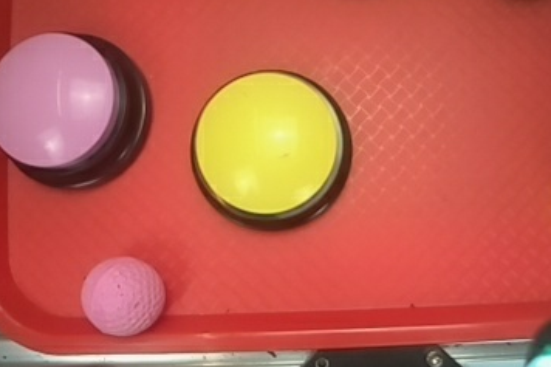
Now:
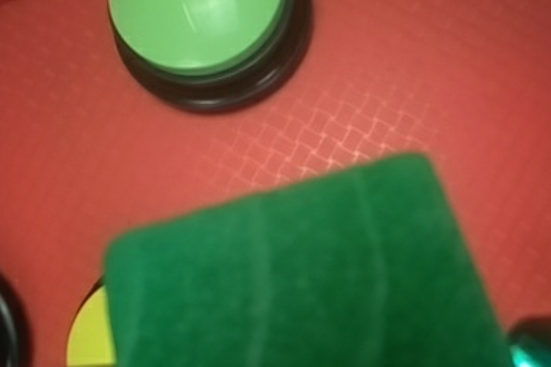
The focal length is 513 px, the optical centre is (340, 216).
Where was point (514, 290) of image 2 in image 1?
[527, 175]
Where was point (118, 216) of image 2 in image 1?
[245, 47]
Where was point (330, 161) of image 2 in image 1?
[415, 48]
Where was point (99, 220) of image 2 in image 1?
[230, 47]
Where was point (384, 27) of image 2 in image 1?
out of view
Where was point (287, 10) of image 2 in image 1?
out of view
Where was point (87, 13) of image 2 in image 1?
out of view
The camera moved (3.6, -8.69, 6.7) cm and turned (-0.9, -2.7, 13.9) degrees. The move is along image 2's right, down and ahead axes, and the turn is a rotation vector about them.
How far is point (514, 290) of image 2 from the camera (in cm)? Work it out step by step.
Same point in image 1: (527, 175)
Lens distortion: small
Without the rotation = (527, 175) rotated by (0.9, 2.7, -13.9) degrees = (538, 119)
Parallax in y = 119 - 290 = -171 px
Pixels from centre = 119 - 216 = -97 px
Depth = (focal length × move down - pixels from centre × move ahead) / parallax = (513 × (-8.69) - (-97) × 6.7) / (-171) = (-4457.97 - (-649.9)) / (-171) = -3808.07 / (-171) = 22.3 cm
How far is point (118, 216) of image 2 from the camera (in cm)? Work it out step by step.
Same point in image 1: (245, 47)
Lens distortion: small
Without the rotation = (245, 47) rotated by (0.9, 2.7, -13.9) degrees = (231, 65)
Parallax in y = 65 - 216 = -151 px
Pixels from centre = 65 - 216 = -151 px
Depth = (focal length × move down - pixels from centre × move ahead) / parallax = (513 × (-8.69) - (-151) × 6.7) / (-151) = (-4457.97 - (-1011.7)) / (-151) = -3446.27 / (-151) = 22.8 cm
